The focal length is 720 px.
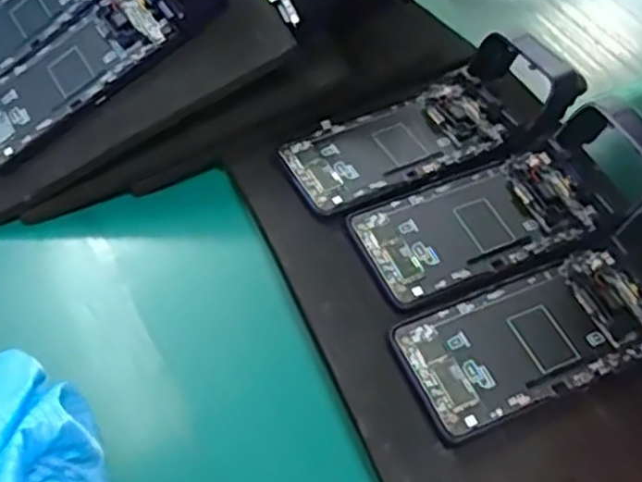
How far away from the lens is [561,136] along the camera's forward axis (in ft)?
1.686

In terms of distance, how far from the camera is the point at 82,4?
0.550 m

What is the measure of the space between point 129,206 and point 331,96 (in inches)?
6.63

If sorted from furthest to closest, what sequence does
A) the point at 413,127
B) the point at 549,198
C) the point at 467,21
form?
1. the point at 467,21
2. the point at 413,127
3. the point at 549,198

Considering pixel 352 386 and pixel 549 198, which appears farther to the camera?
pixel 549 198

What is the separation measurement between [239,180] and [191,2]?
0.126 m

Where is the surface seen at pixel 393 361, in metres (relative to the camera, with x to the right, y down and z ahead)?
(0.042, 0.070, 0.419)

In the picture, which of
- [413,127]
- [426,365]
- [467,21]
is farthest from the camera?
[467,21]

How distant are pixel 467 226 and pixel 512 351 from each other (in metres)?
0.095

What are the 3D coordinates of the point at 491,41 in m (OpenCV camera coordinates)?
(0.133, -0.155, 0.559)

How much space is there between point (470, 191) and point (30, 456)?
31.6 centimetres

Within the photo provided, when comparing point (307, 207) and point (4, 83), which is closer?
point (307, 207)

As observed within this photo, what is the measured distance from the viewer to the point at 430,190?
0.494 meters

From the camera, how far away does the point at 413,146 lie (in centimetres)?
52.2

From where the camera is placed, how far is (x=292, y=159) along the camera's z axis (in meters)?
0.516

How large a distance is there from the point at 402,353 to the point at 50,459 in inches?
7.62

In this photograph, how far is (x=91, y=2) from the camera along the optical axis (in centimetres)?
54.7

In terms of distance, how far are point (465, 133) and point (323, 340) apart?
0.193 meters

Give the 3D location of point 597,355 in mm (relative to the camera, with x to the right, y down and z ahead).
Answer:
(161, 67, 415)

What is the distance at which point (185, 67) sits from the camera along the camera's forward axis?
508 mm

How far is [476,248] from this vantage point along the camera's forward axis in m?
0.464

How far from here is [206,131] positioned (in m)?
0.526

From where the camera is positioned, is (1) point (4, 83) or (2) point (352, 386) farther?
(1) point (4, 83)
